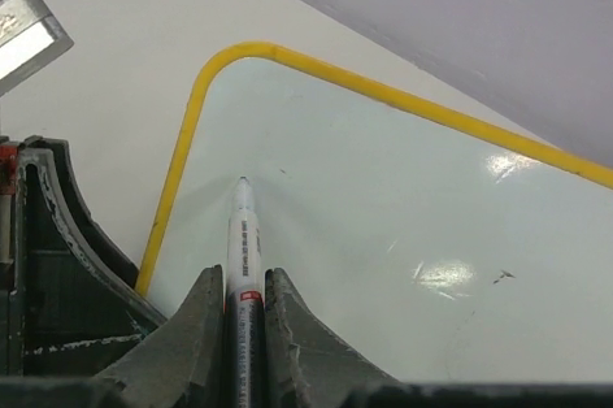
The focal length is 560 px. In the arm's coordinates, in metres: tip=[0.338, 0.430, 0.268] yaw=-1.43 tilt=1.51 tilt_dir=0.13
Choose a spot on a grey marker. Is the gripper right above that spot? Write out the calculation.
Grey marker: at (246, 291)
Where the gripper would land: (245, 278)
Gap right in the image ~ -0.001 m
Gap up in the image ~ -0.009 m
Image right, in the arm's axes = (cos(yaw), sin(yaw)) = (cos(-1.43), sin(-1.43)) = (0.140, -0.990)
Image up, in the arm's axes = (-sin(yaw), cos(yaw)) = (0.990, 0.140)
Move = gap right * image right + gap up * image up = -0.001 * (0.140, -0.990) + (-0.009) * (0.990, 0.140) = (-0.009, 0.000) m
New position = tip + move = (0.338, 0.430) + (-0.009, 0.000) = (0.329, 0.430) m
Distance to move = sqrt((-0.009)**2 + 0.000**2) = 0.009 m
Lined up (within 0.02 m)? 0.009 < 0.02, so yes
